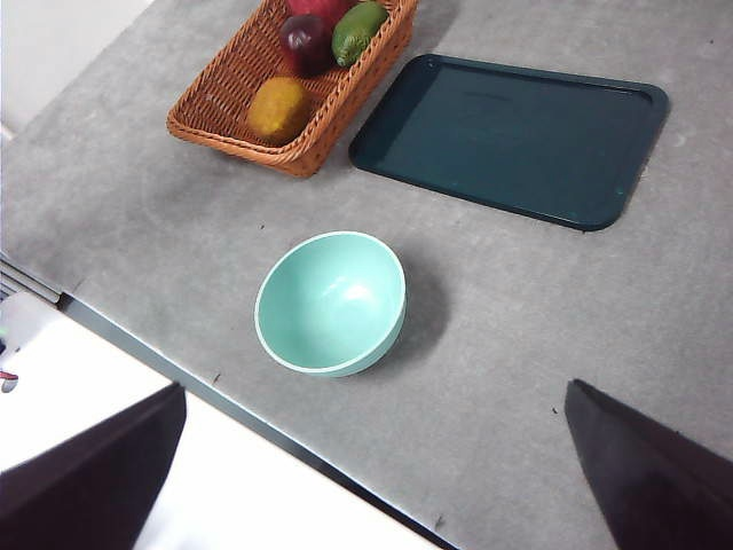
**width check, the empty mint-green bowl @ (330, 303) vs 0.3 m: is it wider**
No

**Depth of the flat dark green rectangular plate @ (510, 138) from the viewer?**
About 19.0 in

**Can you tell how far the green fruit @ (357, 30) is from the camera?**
About 21.4 in

